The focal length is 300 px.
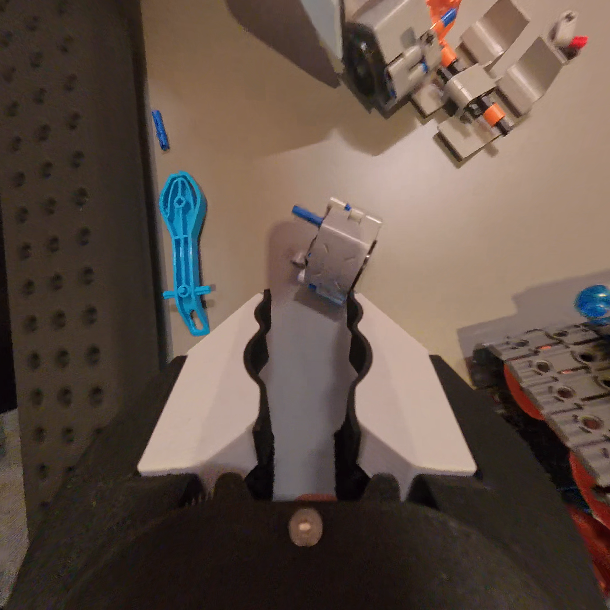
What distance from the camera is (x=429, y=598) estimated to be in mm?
39

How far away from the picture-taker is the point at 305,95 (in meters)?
0.19

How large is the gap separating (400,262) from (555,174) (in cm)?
9.4

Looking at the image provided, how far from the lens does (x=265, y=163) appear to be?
186 mm

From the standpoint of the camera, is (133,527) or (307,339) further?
(307,339)

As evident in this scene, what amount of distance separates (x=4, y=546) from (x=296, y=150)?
1.67 m

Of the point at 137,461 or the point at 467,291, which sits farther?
the point at 467,291

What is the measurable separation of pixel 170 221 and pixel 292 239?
7.4cm

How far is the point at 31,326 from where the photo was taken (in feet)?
0.58

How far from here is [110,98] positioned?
0.18m

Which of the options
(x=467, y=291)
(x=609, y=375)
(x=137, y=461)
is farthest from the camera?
(x=467, y=291)

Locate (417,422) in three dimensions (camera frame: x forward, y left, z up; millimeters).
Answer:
(70, -27, -29)

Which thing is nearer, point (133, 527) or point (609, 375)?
point (133, 527)

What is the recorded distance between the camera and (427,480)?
58mm

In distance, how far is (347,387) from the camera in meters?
0.17

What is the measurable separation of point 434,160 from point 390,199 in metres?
0.03

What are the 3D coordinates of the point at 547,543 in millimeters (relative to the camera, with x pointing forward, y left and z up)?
(48, -42, -41)

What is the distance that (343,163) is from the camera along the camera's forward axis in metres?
0.18

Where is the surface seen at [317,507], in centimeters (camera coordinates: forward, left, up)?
(5.0, -0.2, -3.6)

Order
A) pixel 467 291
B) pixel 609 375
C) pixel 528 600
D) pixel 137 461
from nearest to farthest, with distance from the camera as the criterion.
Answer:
pixel 528 600, pixel 137 461, pixel 609 375, pixel 467 291

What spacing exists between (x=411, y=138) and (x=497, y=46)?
0.183ft

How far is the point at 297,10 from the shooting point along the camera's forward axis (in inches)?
7.51

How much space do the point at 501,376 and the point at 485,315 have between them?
0.110 feet
